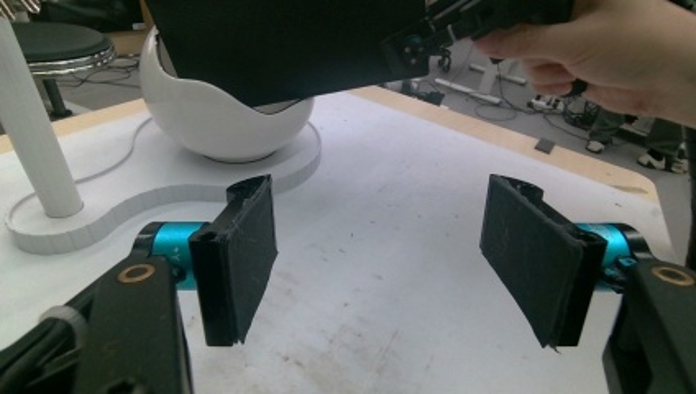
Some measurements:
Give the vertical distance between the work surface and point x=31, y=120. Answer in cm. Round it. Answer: It's 8 centimeters up.
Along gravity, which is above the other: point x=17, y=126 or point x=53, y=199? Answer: Point x=17, y=126 is higher.
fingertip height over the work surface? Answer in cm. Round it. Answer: The drop is 11 centimeters.
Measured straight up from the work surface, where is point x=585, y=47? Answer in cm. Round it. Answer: It's 14 centimeters up.
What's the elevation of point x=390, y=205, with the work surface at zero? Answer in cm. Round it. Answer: It's 0 centimeters up.
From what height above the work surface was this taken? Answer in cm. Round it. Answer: The camera is at 18 centimeters.
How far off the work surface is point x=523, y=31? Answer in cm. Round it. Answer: Its height is 15 centimeters.
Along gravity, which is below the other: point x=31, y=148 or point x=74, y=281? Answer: Point x=74, y=281 is lower.
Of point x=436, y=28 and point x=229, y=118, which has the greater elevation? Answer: Point x=436, y=28 is higher.
